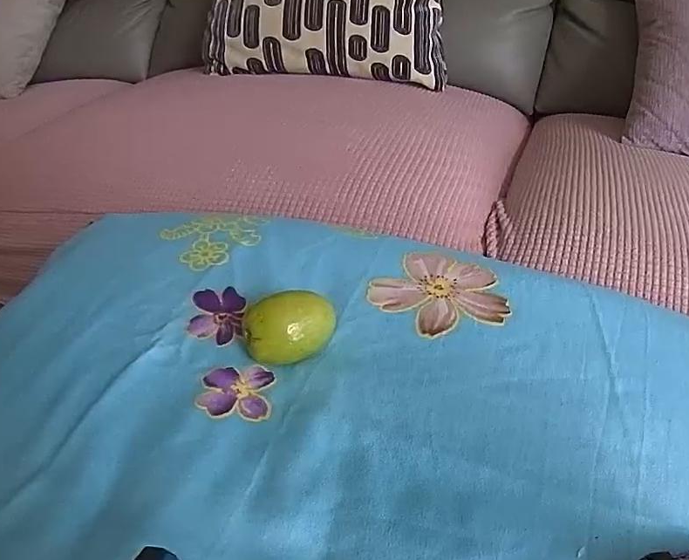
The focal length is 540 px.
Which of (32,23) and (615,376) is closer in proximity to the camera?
(615,376)

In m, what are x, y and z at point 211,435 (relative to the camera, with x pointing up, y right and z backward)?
(-0.072, -0.065, -0.244)

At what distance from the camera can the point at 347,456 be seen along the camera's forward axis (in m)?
0.235

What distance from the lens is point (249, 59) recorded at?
77.2cm

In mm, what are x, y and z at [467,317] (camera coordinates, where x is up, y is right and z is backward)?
(-22, 73, -314)

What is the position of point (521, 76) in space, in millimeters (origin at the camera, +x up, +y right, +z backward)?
(358, 284, -832)

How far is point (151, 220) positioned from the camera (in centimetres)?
41.5

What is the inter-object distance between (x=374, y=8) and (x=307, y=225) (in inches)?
19.26

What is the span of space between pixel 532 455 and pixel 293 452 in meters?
0.114

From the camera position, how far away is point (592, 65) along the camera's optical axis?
77.3 cm

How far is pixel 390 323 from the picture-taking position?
310mm

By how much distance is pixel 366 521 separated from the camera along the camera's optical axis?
0.681 feet

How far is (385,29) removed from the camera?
72.4cm

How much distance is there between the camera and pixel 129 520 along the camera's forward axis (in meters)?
0.203

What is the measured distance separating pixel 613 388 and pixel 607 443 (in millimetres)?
41

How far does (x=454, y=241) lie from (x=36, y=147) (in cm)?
58.3

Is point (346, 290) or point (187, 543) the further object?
point (346, 290)

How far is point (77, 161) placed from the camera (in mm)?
590

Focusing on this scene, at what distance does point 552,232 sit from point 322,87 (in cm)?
42.0

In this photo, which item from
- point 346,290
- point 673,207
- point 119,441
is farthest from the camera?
point 673,207

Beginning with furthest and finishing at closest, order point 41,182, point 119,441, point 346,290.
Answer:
point 41,182 → point 346,290 → point 119,441

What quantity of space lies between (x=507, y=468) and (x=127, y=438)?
0.184 meters

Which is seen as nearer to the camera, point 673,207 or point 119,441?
point 119,441
